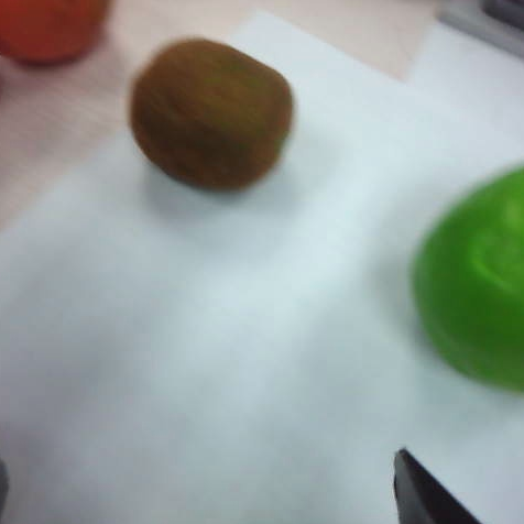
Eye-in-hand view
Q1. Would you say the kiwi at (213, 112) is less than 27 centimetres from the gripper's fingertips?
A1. yes

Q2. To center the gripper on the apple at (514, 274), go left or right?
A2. Confirmed: right.

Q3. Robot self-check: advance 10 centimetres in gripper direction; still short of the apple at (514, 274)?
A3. no

